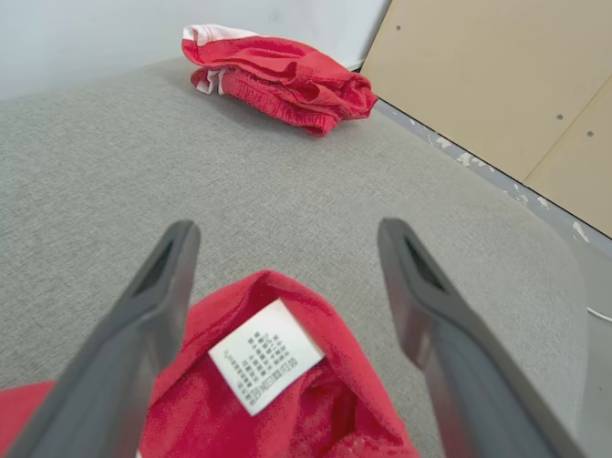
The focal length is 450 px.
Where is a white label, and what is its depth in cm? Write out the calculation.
Pixel: (264, 354)
Endpoints: (228, 386), (302, 326)
Apparent size = √((302 − 228)² + (386 − 326)²) = 95 px
Actual size ≈ 2.9 cm
Depth = focal length × actual size / apparent size = 450 × 2.9 / 95 = 13.7 cm
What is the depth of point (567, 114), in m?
0.999
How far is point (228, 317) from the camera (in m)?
0.145
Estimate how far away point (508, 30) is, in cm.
99.4
